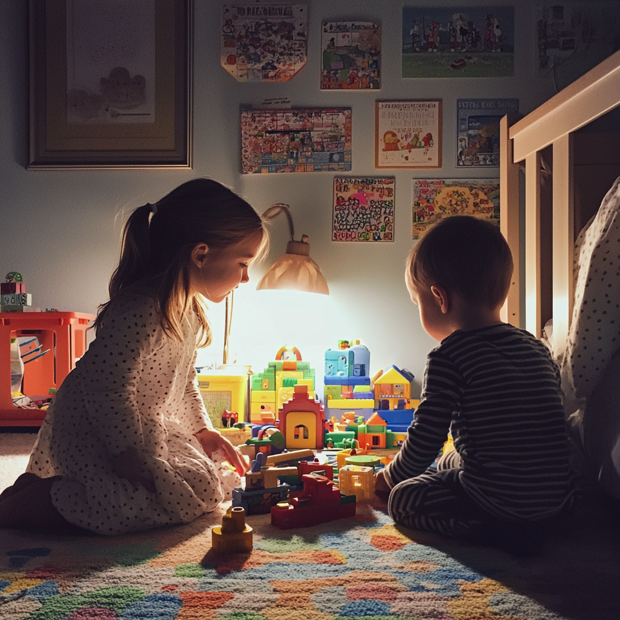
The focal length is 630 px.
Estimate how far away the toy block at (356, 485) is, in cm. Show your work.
Endpoints: (357, 465), (357, 500)
True span ≈ 6.4 cm
Span in pixels = 500 − 465 = 35 px
Distance from the camera = focal length × true span / span in pixels = 630 × 6.4 / 35 = 115.2 cm
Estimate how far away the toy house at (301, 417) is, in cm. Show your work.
Endpoints: (301, 385), (301, 449)
True span ≈ 16.9 cm
Span in pixels = 449 − 385 = 64 px
Distance from the camera = focal length × true span / span in pixels = 630 × 16.9 / 64 = 166.4 cm
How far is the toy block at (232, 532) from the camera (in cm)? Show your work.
Endpoints: (231, 506), (230, 553)
True span ≈ 6.3 cm
Span in pixels = √((231 − 230)² + (553 − 506)²) = 47 px
Distance from the camera = focal length × true span / span in pixels = 630 × 6.3 / 47 = 84.4 cm
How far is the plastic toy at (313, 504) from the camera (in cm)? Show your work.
Endpoints: (271, 516), (355, 496)
True span ≈ 14.0 cm
Span in pixels = √((355 − 271)² + (516 − 496)²) = 86 px
Distance from the camera = focal length × true span / span in pixels = 630 × 14.0 / 86 = 102.6 cm
